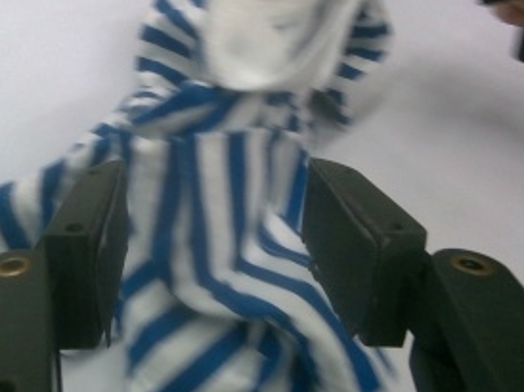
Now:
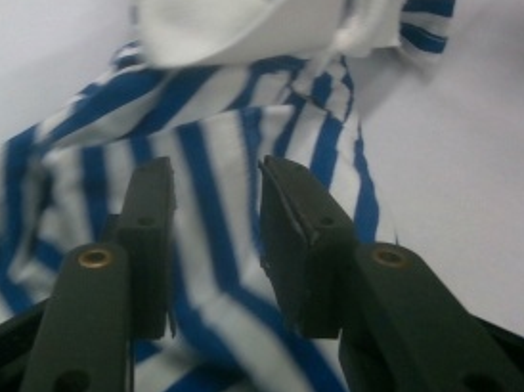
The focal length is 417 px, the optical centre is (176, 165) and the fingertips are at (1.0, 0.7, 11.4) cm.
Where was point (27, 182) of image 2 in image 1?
[57, 199]
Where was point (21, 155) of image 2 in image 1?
[54, 179]
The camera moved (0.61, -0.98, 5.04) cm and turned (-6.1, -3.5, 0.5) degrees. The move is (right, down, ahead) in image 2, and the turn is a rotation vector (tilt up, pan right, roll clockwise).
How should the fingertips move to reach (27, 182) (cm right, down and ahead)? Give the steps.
Match in image 1: (57, 199)
Lens distortion: small
Corrected for the turn = (57, 199) rotated by (6.1, 3.5, -0.5) degrees = (85, 155)
Disparity in x = 85 - 27 = 58 px
Pixels from centre = 85 - 176 = -91 px
Depth = (focal length * move right - pixels from centre * move ahead) / disparity = (417 * 0.61 - (-91) * 5.04) / 58 = (254.37 - (-458.64)) / 58 = 713.01 / 58 = 12.3 cm
Right of the camera = (x - centre x) * depth / focal length = (27 - 176) * 12.3 / 417 = -4.4 cm
Down from the camera = (y - centre y) * depth / focal length = (182 - 165) * 12.3 / 417 = 0.5 cm
Offset = (right, down, depth) - fingertips = (-4.4, 0.5, 12.3) - (1.0, 0.7, 11.4) = (-5.4, -0.2, 0.9) cm
Between the fingers? no
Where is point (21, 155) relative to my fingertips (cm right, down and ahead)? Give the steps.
Match in image 1: (54, 179)
Lens distortion: small
Corrected for the turn = (54, 179) rotated by (6.1, 3.5, -0.5) degrees = (81, 136)
Disparity in x = 81 - 21 = 60 px
Pixels from centre = 81 - 176 = -95 px
Depth = (focal length * move right - pixels from centre * move ahead) / disparity = (417 * 0.61 - (-95) * 5.04) / 60 = (254.37 - (-478.8)) / 60 = 733.17 / 60 = 12.2 cm
Right of the camera = (x - centre x) * depth / focal length = (21 - 176) * 12.2 / 417 = -4.5 cm
Down from the camera = (y - centre y) * depth / focal length = (155 - 165) * 12.2 / 417 = -0.3 cm
Offset = (right, down, depth) - fingertips = (-4.5, -0.3, 12.2) - (1.0, 0.7, 11.4) = (-5.5, -1.0, 0.8) cm
Between the fingers? no
